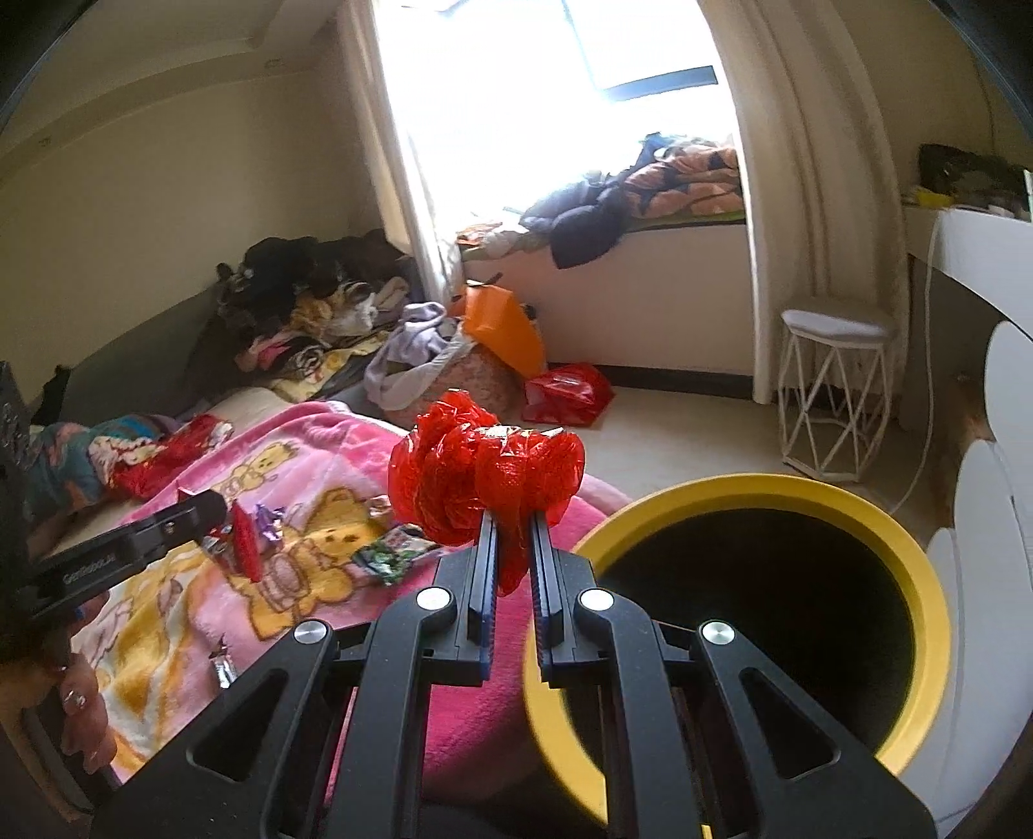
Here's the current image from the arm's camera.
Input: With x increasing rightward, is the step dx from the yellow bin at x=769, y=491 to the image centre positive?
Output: No
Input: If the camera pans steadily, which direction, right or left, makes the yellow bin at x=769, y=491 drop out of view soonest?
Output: Left
